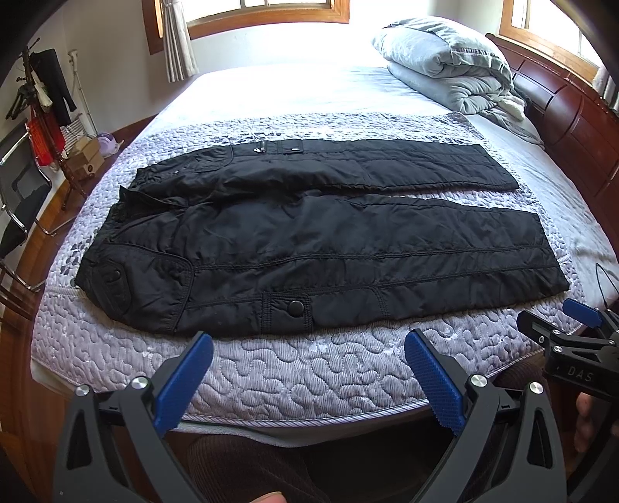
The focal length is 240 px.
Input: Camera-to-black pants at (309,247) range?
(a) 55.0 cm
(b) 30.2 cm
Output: (b)
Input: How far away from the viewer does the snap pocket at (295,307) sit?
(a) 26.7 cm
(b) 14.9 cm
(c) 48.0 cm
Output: (a)
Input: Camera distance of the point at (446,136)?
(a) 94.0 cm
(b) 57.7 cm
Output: (b)
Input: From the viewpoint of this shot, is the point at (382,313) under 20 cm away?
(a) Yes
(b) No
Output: (b)
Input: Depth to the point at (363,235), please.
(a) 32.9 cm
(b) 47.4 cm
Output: (a)
